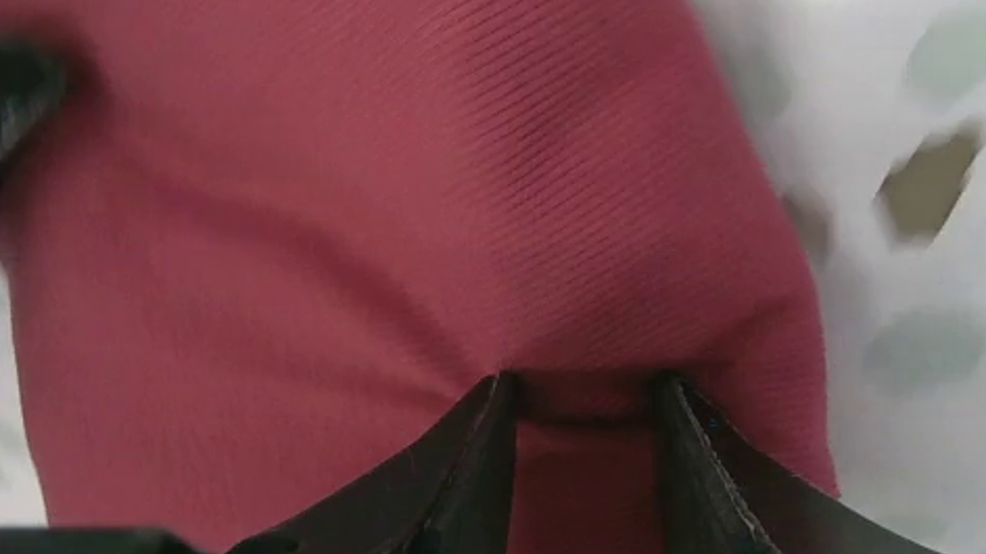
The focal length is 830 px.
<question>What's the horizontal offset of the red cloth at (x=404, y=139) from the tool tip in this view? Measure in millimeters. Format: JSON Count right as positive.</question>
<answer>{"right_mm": -30}</answer>
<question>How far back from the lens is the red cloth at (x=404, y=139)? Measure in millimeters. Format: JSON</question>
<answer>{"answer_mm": 140}</answer>
